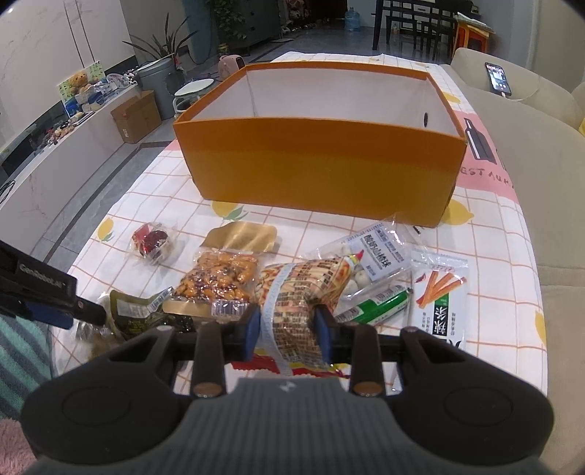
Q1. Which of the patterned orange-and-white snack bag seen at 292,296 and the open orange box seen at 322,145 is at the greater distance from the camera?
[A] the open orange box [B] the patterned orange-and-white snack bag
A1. [A] the open orange box

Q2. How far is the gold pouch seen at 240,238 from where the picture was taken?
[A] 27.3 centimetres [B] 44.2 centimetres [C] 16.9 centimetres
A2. [A] 27.3 centimetres

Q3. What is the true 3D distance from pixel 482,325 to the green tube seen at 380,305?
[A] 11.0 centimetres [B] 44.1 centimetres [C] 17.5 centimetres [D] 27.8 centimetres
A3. [A] 11.0 centimetres

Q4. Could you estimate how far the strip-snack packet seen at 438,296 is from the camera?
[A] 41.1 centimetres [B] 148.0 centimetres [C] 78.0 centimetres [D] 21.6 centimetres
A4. [D] 21.6 centimetres

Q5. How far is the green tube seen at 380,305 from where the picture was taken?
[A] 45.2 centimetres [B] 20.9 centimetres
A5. [B] 20.9 centimetres

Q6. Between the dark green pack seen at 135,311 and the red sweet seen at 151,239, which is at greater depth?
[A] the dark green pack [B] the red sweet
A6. [B] the red sweet

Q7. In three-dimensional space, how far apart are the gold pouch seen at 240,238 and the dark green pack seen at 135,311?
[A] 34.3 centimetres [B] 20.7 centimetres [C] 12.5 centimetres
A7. [C] 12.5 centimetres

